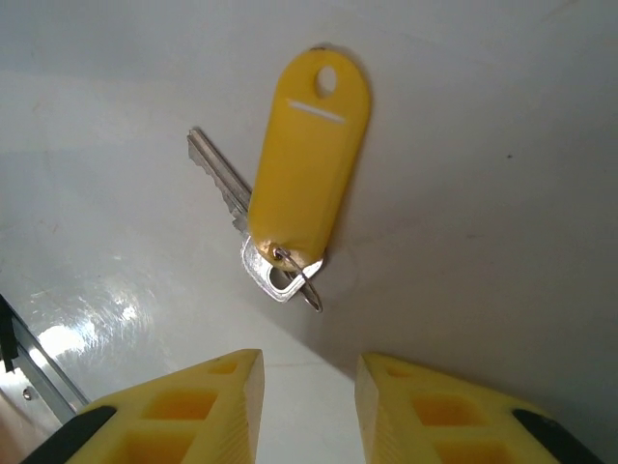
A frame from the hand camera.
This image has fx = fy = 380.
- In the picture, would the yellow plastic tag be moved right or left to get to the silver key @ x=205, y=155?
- Left
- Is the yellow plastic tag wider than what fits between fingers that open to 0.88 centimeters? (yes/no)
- Yes
